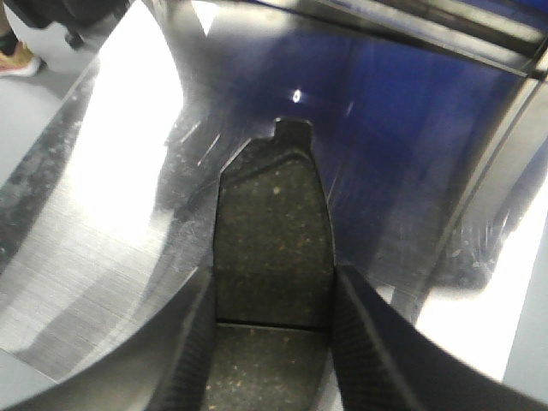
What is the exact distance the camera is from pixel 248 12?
0.61 meters

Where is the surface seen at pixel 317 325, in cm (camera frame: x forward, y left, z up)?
(12.2, -1.3, -3.9)

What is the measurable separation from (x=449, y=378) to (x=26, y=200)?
0.56 metres

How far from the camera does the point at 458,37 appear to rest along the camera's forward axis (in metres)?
0.55

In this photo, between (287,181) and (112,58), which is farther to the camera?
(112,58)

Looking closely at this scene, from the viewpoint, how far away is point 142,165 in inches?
20.73

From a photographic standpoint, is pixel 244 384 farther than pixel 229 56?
No

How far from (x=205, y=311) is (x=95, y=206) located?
0.45m

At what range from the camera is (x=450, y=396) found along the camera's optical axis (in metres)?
0.06

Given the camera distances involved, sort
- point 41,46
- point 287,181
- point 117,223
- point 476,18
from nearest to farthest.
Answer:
point 287,181 < point 117,223 < point 476,18 < point 41,46

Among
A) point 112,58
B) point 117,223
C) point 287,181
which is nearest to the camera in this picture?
point 287,181

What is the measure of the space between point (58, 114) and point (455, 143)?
1.632ft

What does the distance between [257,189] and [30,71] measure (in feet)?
6.35

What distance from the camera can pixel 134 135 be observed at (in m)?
0.55

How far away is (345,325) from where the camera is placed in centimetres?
10.7

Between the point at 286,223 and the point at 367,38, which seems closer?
the point at 286,223

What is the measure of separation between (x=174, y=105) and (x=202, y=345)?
1.618ft

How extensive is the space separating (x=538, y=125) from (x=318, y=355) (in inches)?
19.06

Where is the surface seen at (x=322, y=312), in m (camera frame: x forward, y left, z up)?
(0.122, -0.014, -0.035)

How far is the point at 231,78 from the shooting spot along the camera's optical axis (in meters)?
0.56

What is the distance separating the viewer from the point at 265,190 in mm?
119

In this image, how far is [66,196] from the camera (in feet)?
1.71

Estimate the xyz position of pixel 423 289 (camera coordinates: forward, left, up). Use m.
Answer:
(0.432, -0.152, -0.101)
